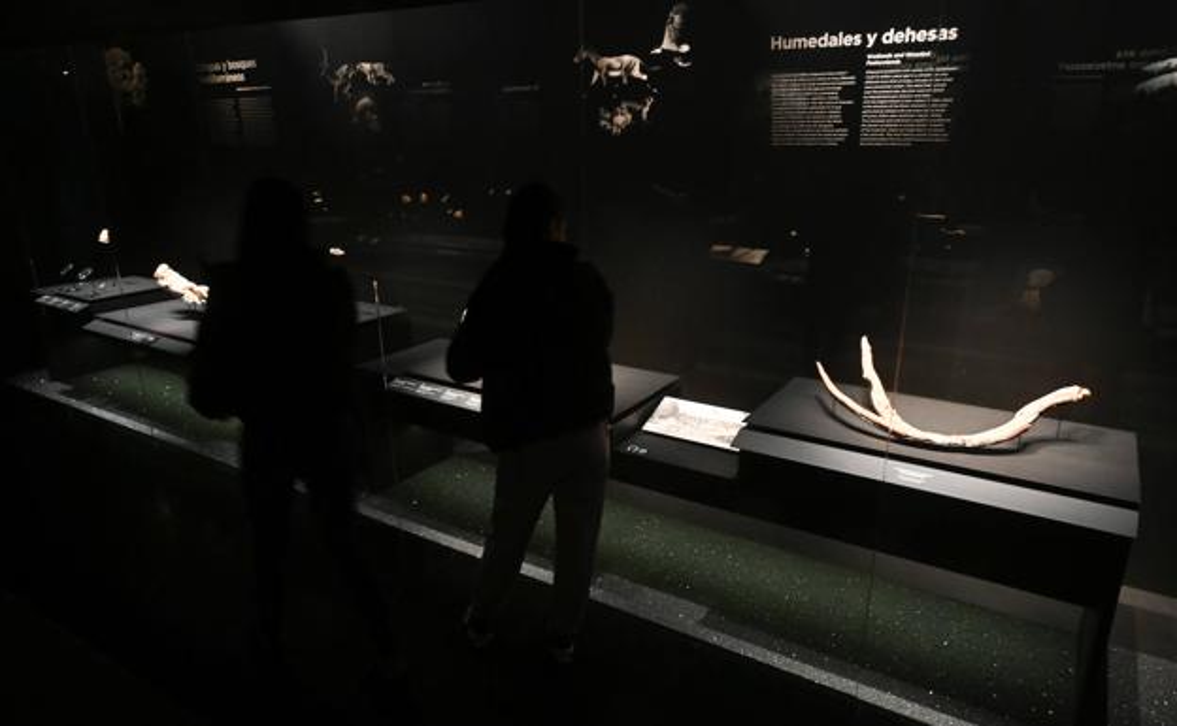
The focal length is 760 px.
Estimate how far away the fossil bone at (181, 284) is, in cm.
407.2
